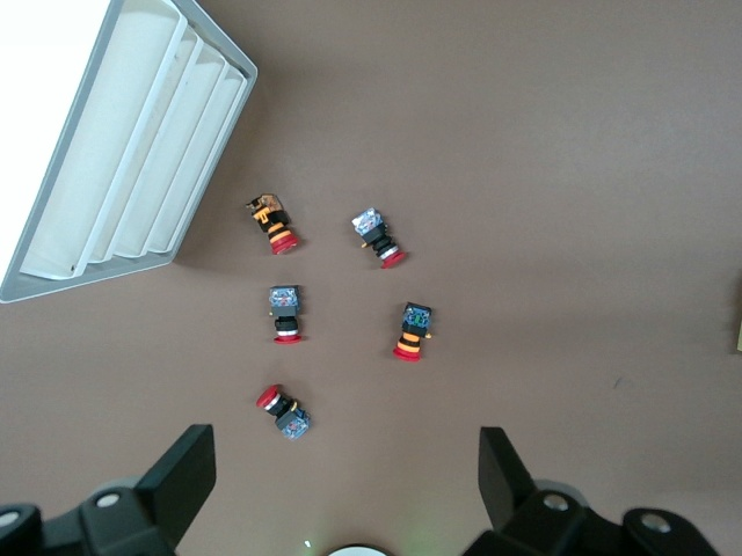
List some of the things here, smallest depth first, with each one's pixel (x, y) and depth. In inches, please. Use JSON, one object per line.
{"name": "white plastic tray", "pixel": [66, 234], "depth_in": 15.3}
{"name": "white plastic tray", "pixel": [174, 67], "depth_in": 16.4}
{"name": "white plastic tray", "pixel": [157, 177], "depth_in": 19.3}
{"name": "white plastic tray", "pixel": [209, 139], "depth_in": 22.0}
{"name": "small toy figurine", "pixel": [267, 210], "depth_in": 22.8}
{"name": "small toy figurine", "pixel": [370, 225], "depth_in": 23.0}
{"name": "small toy figurine", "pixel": [416, 317], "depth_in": 23.6}
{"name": "small toy figurine", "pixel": [284, 301], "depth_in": 23.8}
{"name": "small toy figurine", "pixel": [292, 421], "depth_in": 25.1}

